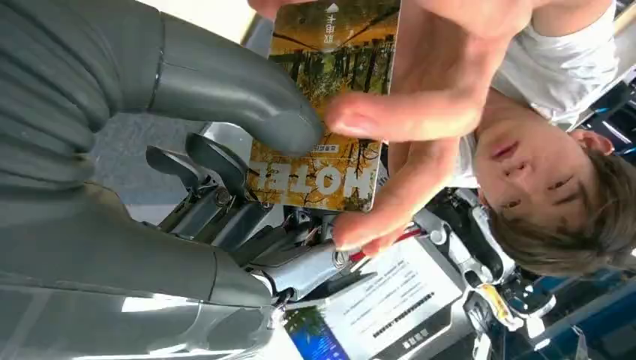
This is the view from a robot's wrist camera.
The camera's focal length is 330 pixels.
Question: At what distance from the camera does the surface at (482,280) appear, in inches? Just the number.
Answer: 62.4

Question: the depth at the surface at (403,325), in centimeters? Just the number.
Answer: 636.8

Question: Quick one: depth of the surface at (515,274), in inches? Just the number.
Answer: 70.1

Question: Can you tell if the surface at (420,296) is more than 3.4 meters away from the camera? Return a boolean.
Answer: true

